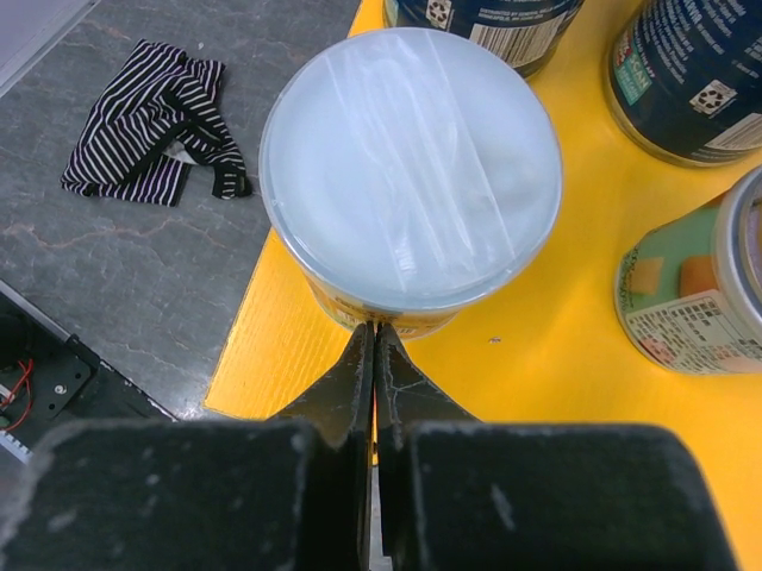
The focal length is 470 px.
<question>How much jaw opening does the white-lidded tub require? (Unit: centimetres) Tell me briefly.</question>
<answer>Roughly 7.1cm.</answer>
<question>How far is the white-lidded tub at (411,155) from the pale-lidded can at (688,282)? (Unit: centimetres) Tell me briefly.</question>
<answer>Around 10.3cm.</answer>
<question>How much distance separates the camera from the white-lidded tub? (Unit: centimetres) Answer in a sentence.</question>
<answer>It's about 10.9cm away.</answer>
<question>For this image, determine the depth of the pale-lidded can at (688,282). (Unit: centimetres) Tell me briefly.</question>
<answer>Roughly 14.6cm from the viewpoint.</answer>
